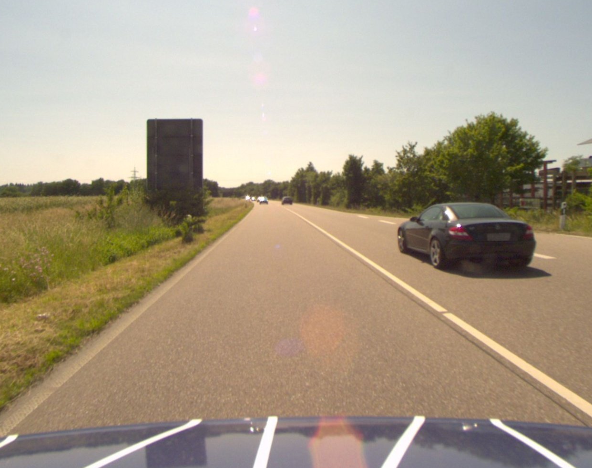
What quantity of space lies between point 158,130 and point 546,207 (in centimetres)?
3284

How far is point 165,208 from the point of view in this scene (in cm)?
1908

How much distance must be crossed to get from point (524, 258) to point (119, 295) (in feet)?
20.3

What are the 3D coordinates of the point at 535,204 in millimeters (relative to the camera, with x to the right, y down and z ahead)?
(20088, -2611, 37775)

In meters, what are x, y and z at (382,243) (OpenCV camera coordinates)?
(2.71, 0.28, 14.22)

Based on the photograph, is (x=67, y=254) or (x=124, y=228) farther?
(x=124, y=228)

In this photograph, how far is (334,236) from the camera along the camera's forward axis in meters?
17.2

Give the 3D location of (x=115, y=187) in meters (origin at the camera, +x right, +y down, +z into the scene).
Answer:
(-7.24, -1.88, 16.76)

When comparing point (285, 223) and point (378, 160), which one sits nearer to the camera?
point (285, 223)

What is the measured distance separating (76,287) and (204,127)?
1358 cm

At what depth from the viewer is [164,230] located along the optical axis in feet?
54.7

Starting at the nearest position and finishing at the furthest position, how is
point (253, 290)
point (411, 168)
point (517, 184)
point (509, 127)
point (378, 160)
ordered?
point (253, 290)
point (509, 127)
point (517, 184)
point (411, 168)
point (378, 160)

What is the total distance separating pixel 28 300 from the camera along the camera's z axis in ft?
24.3

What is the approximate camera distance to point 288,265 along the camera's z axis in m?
10.4

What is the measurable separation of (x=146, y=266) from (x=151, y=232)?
5.66m

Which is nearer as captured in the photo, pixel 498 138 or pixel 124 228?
pixel 124 228

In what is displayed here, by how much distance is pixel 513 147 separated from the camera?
3228 cm

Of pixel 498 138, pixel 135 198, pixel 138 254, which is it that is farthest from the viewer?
pixel 498 138

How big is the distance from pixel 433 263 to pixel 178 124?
15.0 m

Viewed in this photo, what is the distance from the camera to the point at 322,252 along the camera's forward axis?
1257cm

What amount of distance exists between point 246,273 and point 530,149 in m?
31.3

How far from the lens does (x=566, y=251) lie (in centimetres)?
583

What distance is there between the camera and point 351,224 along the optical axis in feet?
76.2
